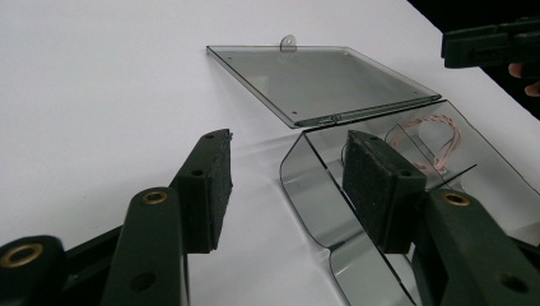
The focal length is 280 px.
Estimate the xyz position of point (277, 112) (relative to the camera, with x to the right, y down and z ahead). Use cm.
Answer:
(0.4, -2.5, 17.0)

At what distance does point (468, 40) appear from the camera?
0.222m

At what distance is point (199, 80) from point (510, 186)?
0.875 feet

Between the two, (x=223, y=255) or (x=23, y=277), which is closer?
(x=23, y=277)

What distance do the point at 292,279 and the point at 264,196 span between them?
0.166 ft

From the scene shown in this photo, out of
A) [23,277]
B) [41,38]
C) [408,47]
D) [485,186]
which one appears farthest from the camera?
[408,47]

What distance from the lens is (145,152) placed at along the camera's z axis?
0.162 metres

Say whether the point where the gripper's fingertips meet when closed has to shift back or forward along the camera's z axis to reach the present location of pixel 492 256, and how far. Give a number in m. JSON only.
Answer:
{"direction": "back", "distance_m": 0.062}

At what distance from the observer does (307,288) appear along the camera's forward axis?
15.2 cm

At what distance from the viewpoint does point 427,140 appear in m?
0.274

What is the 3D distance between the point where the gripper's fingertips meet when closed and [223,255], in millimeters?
71

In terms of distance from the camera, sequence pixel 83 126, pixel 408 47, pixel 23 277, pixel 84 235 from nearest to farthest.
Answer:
pixel 23 277
pixel 84 235
pixel 83 126
pixel 408 47

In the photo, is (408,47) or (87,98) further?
(408,47)

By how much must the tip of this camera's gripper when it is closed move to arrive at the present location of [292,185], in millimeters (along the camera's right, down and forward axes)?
(4, 18, 61)

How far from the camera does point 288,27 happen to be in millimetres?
314

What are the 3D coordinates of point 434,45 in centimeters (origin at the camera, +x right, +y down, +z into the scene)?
(29.1, -19.0, 48.4)

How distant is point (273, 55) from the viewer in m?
0.264

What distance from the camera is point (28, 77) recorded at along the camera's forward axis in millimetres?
161

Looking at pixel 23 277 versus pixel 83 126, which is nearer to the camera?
pixel 23 277

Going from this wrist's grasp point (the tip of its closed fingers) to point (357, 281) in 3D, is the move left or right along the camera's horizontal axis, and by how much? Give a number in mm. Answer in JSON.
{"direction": "right", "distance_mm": 36}

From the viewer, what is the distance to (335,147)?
8.65 inches

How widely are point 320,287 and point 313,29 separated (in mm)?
290

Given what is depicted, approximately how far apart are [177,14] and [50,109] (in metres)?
0.144

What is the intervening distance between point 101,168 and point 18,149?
3.8 centimetres

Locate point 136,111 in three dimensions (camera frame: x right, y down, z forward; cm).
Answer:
(-8.5, -2.7, 17.6)

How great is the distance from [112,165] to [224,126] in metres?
0.075

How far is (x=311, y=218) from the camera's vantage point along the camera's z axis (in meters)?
0.164
